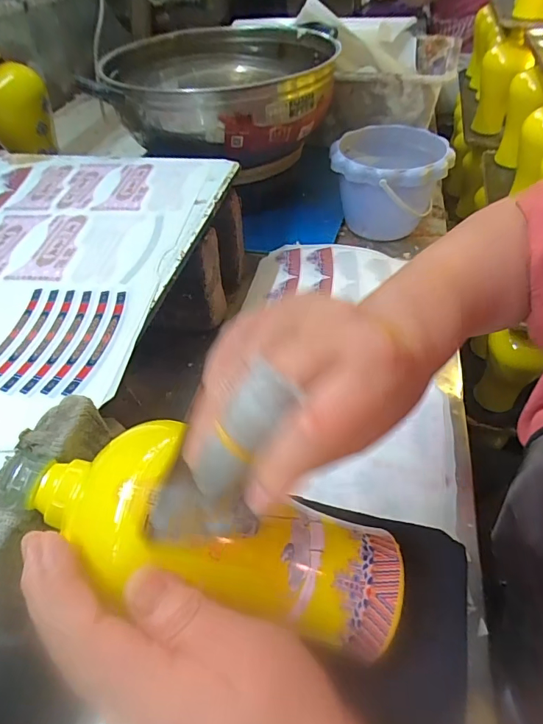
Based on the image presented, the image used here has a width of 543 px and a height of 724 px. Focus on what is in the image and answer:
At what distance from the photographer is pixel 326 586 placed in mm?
218

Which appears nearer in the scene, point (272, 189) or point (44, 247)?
point (44, 247)

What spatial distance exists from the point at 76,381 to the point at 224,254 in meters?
0.29

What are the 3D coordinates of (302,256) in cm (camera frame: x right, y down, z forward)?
(4.3, -14.8, 61.7)

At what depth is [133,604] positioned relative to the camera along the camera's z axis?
0.17 m

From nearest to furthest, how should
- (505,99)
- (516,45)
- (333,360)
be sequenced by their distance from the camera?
(333,360)
(516,45)
(505,99)

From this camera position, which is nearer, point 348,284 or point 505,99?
point 348,284

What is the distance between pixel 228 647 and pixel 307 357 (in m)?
0.12

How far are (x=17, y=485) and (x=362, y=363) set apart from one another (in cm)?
18.2

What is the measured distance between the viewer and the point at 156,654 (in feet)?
0.54

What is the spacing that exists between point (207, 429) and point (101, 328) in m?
0.19

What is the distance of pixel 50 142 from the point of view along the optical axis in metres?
0.63

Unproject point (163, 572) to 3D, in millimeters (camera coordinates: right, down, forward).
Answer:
(-45, 89, 185)

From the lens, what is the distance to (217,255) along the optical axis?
48.9 cm

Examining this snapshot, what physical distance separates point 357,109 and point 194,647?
35.23 inches

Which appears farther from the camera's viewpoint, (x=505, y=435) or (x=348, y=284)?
(x=505, y=435)

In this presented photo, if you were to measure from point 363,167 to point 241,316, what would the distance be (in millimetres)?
431

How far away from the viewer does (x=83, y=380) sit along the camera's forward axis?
0.30m

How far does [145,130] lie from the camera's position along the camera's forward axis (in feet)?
1.87

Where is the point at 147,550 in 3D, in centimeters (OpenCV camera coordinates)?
(-5.2, 7.9, 18.3)

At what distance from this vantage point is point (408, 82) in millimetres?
743

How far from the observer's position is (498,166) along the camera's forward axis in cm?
103.6

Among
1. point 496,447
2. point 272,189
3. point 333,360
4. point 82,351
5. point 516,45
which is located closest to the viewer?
point 333,360
